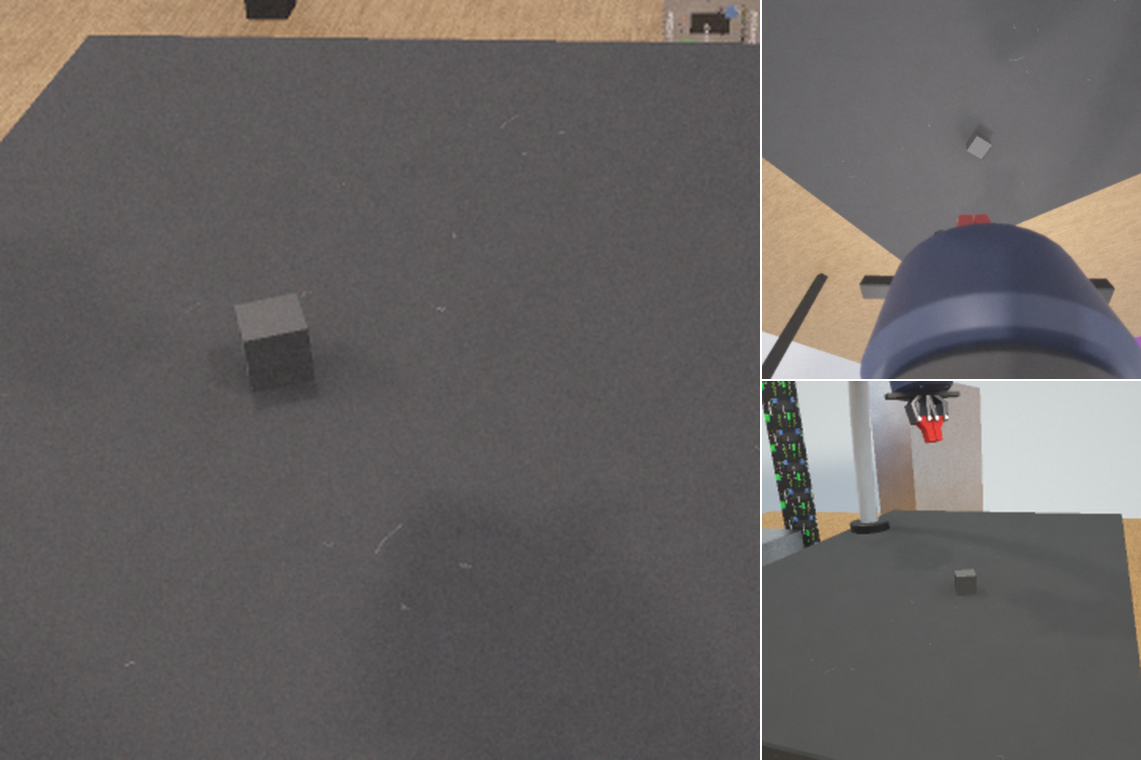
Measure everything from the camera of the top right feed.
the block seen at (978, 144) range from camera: 28.8 centimeters
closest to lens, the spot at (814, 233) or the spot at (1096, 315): the spot at (1096, 315)
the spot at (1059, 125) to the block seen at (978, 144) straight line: 13.1 centimeters
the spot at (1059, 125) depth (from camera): 29.9 centimeters
